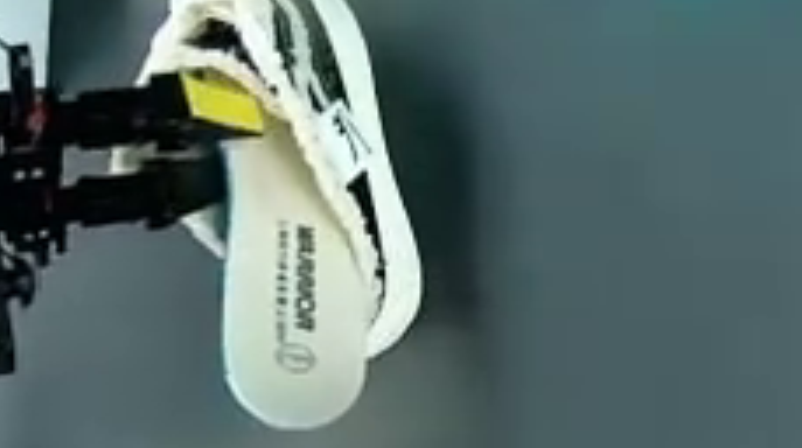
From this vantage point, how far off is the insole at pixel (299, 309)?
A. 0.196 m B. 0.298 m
B
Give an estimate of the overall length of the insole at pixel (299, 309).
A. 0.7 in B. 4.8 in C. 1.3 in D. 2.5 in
B
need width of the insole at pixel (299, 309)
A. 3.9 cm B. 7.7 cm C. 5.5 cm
C
